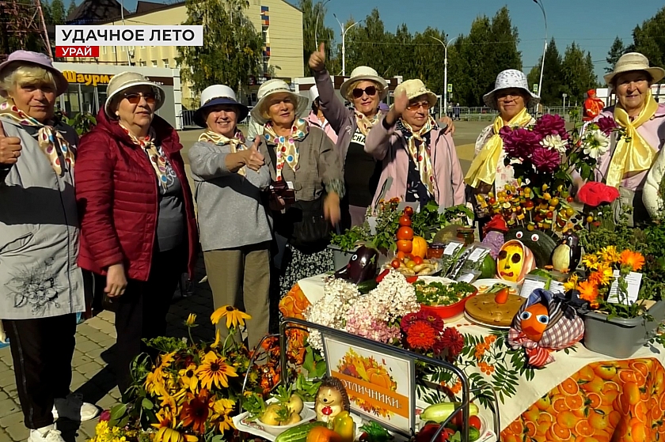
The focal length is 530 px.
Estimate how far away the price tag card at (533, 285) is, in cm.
208.4
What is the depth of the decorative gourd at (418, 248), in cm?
255.7
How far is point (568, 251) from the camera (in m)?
2.207
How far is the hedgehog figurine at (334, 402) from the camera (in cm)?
168.5
